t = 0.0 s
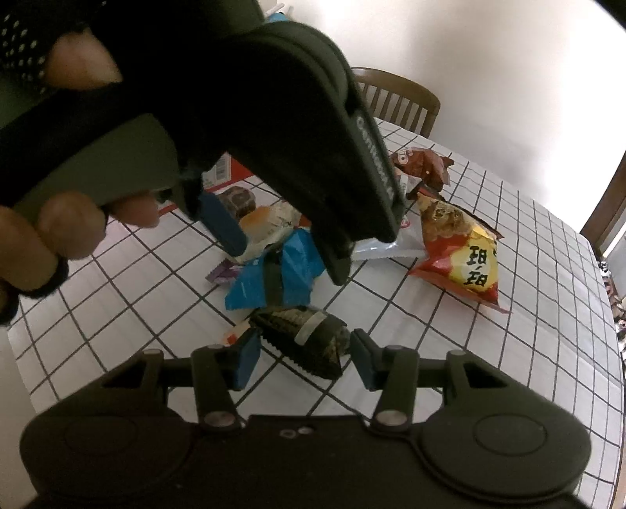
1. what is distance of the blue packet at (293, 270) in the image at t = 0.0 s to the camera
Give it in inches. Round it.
7
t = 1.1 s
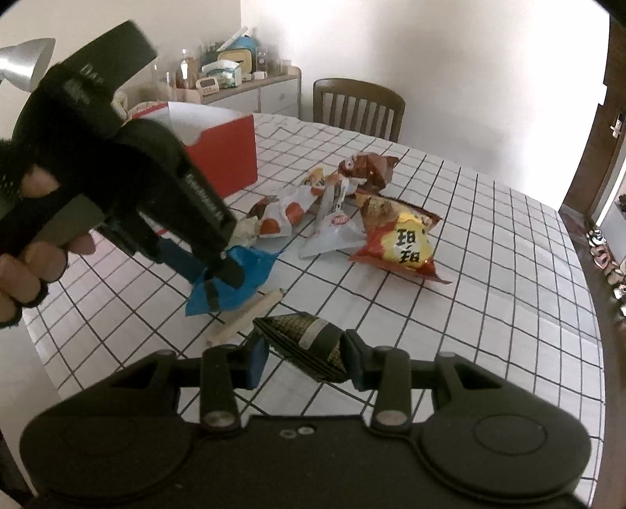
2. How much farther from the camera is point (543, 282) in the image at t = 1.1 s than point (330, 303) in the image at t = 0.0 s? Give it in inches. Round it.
3
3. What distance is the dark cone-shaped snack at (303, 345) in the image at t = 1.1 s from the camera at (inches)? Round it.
5
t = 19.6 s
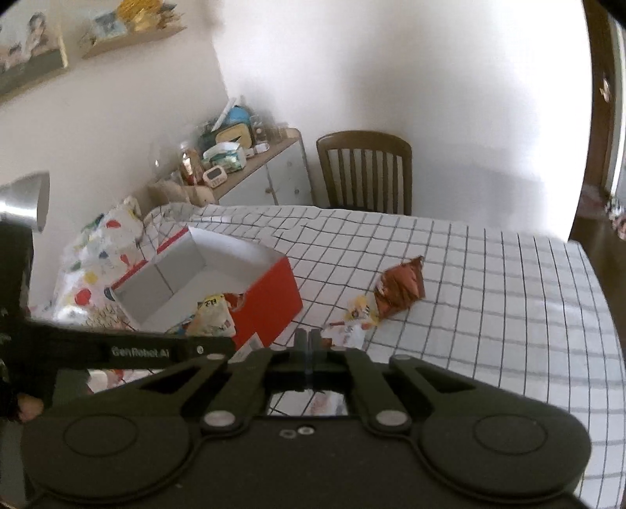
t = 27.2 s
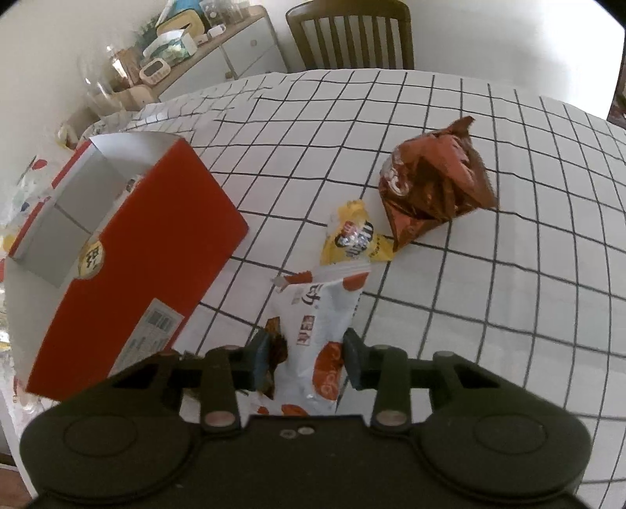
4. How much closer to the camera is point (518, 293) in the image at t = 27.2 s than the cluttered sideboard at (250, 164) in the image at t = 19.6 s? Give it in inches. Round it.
34
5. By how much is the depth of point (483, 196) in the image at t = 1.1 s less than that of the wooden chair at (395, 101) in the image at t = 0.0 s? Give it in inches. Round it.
22
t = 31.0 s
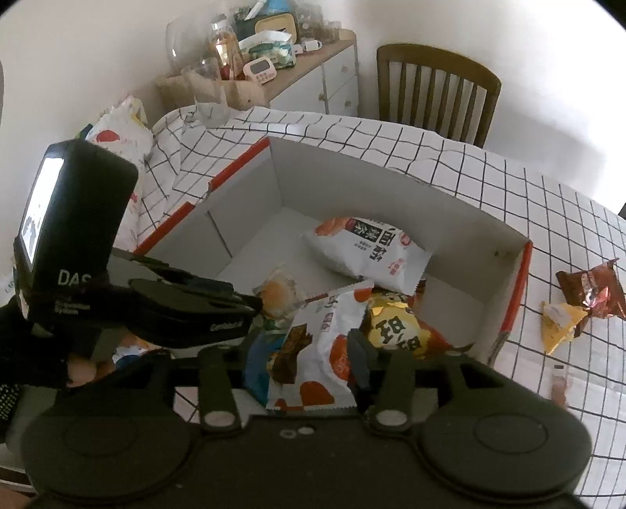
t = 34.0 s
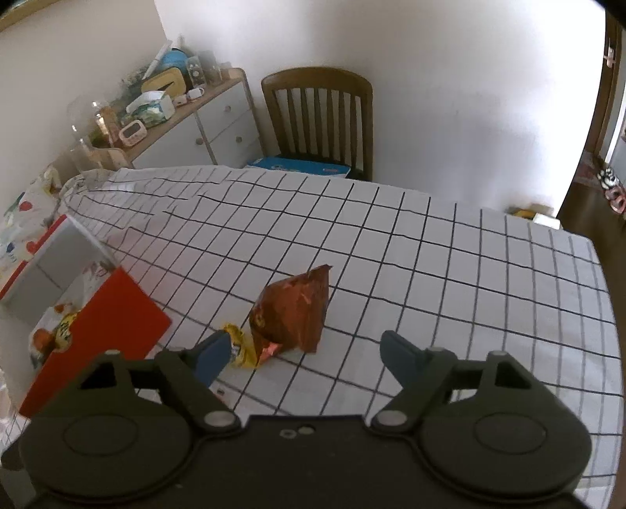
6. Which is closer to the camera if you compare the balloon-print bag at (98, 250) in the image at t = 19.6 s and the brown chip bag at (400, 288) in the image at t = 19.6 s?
brown chip bag
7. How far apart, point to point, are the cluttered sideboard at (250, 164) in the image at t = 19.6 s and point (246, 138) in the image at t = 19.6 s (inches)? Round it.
7
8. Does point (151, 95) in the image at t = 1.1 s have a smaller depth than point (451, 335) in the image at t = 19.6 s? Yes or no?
no
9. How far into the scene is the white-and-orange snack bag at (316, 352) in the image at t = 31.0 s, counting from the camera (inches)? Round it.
7
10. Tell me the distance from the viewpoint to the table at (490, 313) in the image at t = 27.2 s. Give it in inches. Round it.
6
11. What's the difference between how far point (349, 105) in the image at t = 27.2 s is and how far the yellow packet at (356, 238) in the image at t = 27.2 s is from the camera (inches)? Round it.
5
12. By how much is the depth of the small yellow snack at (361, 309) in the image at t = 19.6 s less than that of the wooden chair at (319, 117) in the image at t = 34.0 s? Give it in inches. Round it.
22
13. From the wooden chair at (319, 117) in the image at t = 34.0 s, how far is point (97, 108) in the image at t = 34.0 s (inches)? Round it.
29
